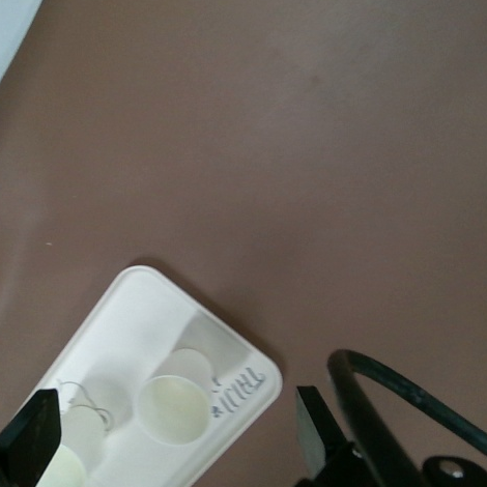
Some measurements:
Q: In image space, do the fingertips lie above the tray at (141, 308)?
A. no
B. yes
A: A. no
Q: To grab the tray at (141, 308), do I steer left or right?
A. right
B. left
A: B. left
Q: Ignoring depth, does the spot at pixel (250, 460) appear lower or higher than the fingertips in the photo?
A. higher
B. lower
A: B. lower
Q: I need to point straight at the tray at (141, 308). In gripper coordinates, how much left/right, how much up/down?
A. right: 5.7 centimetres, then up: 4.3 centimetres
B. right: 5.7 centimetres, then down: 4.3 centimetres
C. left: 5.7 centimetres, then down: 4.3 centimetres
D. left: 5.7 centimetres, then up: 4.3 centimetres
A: C. left: 5.7 centimetres, then down: 4.3 centimetres
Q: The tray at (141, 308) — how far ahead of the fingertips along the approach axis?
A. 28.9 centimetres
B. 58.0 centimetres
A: A. 28.9 centimetres
